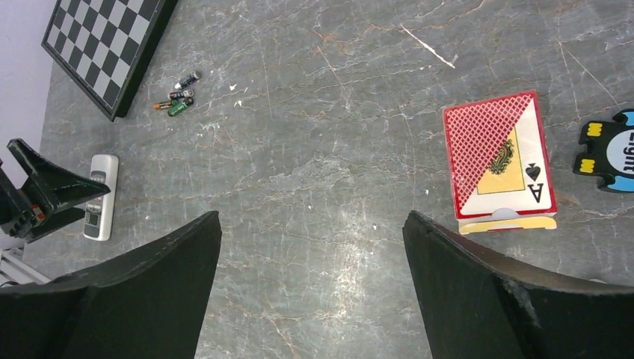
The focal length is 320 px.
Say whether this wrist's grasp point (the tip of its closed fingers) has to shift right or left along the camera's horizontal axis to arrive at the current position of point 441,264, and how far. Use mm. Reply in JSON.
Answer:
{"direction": "right", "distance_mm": 43}

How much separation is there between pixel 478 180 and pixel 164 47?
0.458m

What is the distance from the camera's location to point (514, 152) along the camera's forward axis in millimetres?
235

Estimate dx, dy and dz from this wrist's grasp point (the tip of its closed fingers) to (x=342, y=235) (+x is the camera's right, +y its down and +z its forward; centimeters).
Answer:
(2.8, 3.7, 16.7)

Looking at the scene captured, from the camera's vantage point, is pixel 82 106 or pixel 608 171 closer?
pixel 608 171

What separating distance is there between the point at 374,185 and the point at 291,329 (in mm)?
174

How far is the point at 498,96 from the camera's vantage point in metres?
0.261

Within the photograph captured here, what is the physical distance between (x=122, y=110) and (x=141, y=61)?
0.267 feet

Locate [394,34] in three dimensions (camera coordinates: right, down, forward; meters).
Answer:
(0.075, -0.140, 0.307)

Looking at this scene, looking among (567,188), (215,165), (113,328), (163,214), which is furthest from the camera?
(163,214)

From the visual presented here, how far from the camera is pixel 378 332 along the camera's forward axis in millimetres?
292

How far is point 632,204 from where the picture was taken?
218mm

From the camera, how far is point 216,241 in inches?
5.60

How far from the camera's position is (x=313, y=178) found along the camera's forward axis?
337 millimetres

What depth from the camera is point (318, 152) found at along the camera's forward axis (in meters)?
0.336

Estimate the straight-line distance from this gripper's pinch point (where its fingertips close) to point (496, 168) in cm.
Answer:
16.5

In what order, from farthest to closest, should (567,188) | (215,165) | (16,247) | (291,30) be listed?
(16,247) > (215,165) > (291,30) > (567,188)

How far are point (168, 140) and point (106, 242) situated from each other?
20.5 centimetres

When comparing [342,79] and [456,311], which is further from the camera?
[342,79]

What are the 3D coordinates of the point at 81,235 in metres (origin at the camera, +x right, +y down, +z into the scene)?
(-0.395, 0.092, 0.542)

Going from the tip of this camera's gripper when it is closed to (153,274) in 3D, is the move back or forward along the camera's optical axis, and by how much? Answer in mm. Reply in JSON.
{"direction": "back", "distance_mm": 63}

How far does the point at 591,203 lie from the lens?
228mm

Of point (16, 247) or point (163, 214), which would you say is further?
point (16, 247)

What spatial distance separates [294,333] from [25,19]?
32.20 inches

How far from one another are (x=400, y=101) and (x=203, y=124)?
25.5cm

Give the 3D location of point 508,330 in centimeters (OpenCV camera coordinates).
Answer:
(4.2, 3.2, 6.9)

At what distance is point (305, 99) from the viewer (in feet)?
1.145
